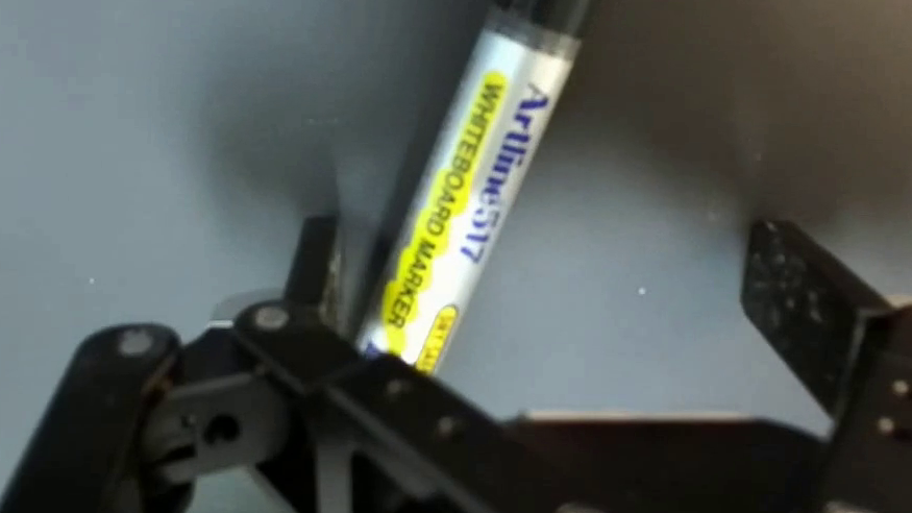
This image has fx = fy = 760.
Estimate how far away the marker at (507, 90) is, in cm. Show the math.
Real span ≈ 1.9 cm
Edges: (462, 72), (553, 109)
Span in pixels = √((553 − 462)² + (109 − 72)²) = 98 px
Distance = focal length × real span ÷ span in pixels = 760 × 1.9 ÷ 98 = 14.7 cm
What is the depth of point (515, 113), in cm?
14.3
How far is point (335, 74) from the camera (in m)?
0.158
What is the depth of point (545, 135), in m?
0.159
